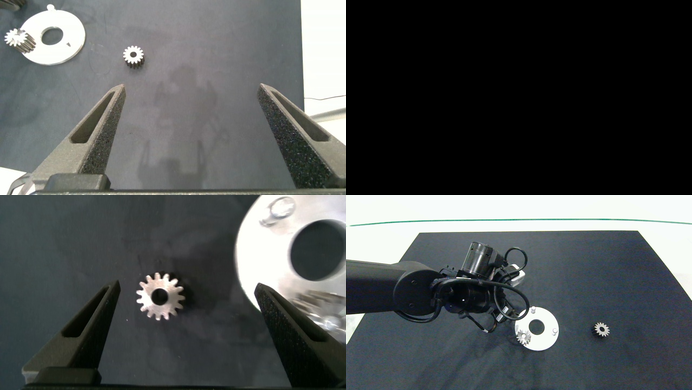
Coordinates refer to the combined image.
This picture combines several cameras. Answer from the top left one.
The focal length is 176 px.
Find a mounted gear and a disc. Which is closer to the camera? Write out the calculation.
Mounted gear: at (17, 39), depth: about 35.1 cm
Disc: at (73, 40), depth: about 39.0 cm
Compare the depths: 35.1 < 39.0
Closer to the camera: mounted gear
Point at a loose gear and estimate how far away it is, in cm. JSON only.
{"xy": [133, 55], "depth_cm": 37.9}
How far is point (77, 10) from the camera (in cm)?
42.1
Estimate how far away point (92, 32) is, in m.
0.407
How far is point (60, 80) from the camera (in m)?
0.370
